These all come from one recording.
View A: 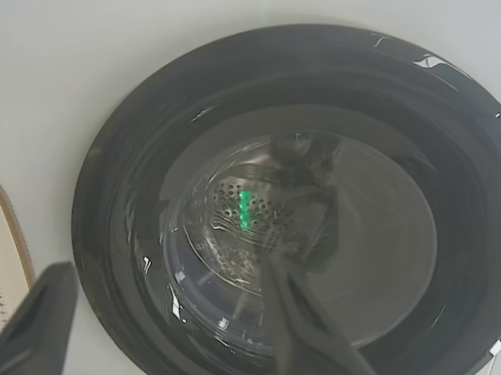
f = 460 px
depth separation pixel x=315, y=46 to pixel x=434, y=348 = 5.5 inches.
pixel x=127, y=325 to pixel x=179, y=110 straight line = 10.6 inches.
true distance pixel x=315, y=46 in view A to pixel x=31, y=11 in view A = 10.4 inches.
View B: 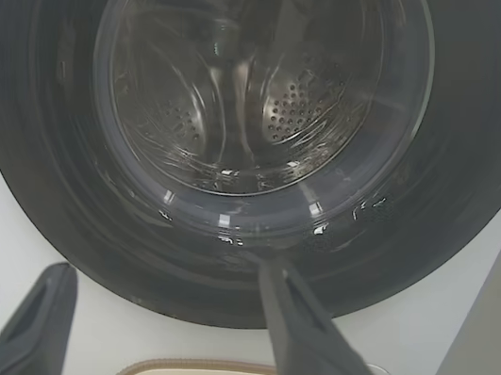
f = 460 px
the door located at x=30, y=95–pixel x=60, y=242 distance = 5.6 inches.
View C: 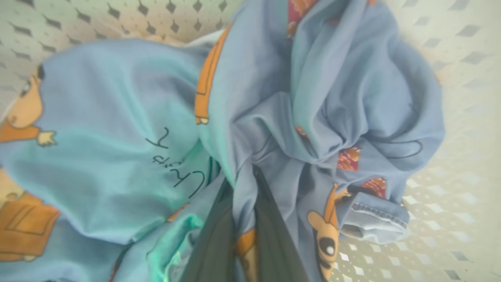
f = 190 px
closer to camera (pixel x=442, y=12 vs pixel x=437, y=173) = Pixel x=442, y=12.
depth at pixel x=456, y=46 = 3.0 inches.
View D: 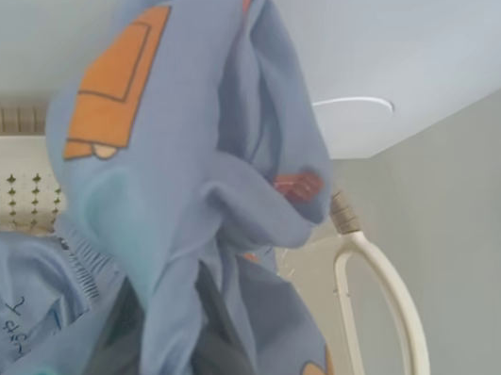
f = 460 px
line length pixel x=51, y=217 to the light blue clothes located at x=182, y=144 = 7.8 inches.
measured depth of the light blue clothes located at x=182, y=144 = 3.7 inches.
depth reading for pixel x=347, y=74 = 10.5 inches.
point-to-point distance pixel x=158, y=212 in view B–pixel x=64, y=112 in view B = 5.3 inches.
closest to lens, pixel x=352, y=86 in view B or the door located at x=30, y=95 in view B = The door located at x=30, y=95 in view B.
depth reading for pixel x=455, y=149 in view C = 3.7 inches.
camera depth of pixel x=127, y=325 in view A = 21.1 inches.
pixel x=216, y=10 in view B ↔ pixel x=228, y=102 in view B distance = 3.4 inches.
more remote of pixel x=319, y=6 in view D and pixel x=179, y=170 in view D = Pixel x=319, y=6 in view D.
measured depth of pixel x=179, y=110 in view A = 16.8 inches.
